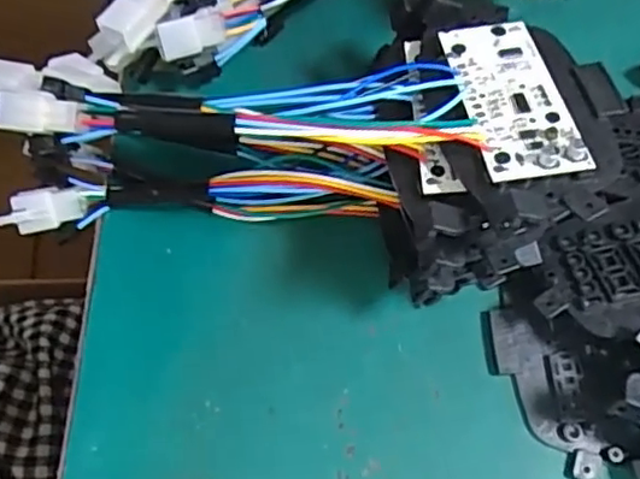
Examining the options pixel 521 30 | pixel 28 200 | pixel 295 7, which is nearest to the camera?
pixel 521 30

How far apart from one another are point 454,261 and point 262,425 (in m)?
0.103

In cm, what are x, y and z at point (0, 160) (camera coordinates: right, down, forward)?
(-48.6, -12.0, 107.8)

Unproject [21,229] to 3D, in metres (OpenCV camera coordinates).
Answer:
(-0.137, -0.005, 0.325)

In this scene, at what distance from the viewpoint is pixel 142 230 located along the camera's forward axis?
32.7cm

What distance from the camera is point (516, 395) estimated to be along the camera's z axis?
0.303m

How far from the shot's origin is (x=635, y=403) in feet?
0.861

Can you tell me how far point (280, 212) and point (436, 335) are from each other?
8.9 centimetres

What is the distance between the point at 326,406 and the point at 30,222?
156 mm

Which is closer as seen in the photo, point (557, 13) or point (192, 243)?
point (192, 243)

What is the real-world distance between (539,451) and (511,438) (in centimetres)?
1.2

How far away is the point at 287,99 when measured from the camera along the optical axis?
0.279m

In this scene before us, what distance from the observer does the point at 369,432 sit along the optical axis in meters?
0.295

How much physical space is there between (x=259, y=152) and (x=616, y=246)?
0.159m

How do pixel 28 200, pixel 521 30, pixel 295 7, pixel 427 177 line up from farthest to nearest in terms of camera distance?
pixel 295 7 > pixel 28 200 > pixel 521 30 > pixel 427 177

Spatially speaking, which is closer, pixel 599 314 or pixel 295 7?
pixel 599 314

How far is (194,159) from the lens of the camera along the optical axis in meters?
0.329

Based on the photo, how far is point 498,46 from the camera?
0.285 metres

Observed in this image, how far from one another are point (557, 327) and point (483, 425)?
0.054m

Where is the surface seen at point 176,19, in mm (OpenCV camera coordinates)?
(-68, -104, 335)

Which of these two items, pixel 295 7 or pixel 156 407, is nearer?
pixel 156 407

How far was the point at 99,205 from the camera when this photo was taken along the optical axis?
322mm

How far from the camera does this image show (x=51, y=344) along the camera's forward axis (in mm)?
452
